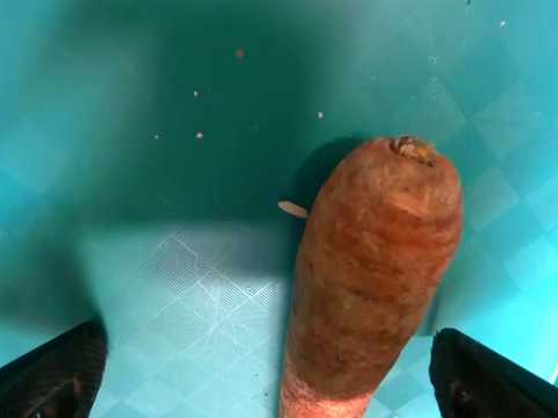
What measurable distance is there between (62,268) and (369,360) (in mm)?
69

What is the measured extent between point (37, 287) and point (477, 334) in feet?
0.372

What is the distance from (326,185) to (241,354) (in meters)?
0.057

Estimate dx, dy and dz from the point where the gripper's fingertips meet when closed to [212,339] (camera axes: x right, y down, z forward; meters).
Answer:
(-0.014, 0.000, 0.002)

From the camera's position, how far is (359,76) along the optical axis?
72 millimetres

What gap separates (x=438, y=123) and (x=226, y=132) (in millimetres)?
43

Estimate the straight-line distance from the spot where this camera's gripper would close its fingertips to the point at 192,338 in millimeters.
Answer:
19

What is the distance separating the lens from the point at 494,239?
0.298ft

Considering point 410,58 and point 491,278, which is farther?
point 491,278

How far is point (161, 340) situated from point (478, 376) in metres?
0.073

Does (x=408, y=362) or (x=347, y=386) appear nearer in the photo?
(x=347, y=386)

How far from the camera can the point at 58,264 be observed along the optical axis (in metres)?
0.084

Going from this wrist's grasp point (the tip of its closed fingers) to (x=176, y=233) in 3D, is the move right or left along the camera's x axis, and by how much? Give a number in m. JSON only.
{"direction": "left", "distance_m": 0.020}

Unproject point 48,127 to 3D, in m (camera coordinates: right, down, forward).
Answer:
(-0.045, -0.016, 0.072)

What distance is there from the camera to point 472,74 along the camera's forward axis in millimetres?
74

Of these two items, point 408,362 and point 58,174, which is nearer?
point 58,174

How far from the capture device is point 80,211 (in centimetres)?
7.9

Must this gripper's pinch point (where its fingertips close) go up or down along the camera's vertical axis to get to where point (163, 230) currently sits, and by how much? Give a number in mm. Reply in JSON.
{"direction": "up", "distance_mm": 29}

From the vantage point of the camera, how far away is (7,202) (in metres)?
0.077

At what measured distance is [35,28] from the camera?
0.065 metres

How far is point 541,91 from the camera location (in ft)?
0.251

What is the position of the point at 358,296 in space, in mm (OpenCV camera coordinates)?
(13, 15, 63)

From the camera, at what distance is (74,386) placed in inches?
3.16

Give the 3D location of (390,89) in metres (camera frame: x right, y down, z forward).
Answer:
(0.021, -0.023, 0.074)
